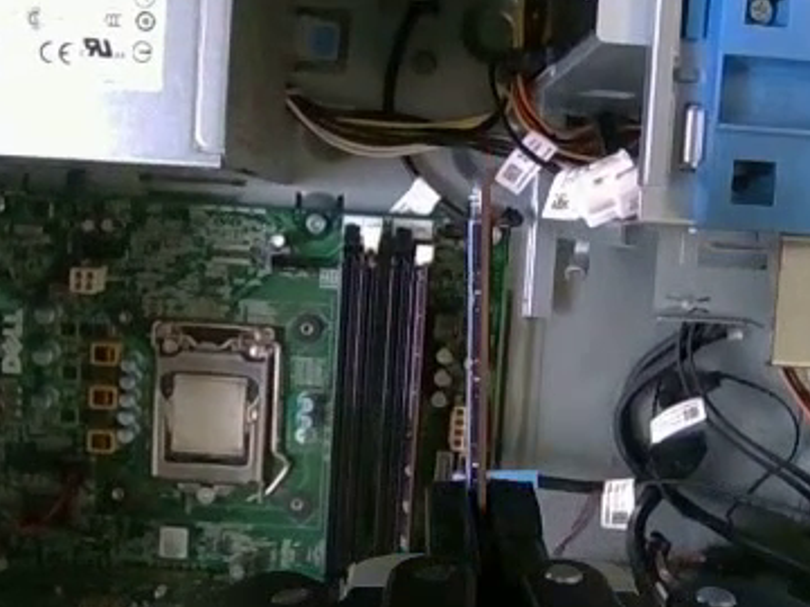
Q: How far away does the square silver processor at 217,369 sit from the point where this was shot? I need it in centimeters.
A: I'd say 36.6 cm.
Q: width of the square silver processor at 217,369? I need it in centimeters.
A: 5.0 cm
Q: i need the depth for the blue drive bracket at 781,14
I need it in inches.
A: Maybe 8.5 in.
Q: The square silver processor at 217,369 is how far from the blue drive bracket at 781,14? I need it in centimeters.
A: Approximately 24.9 cm.
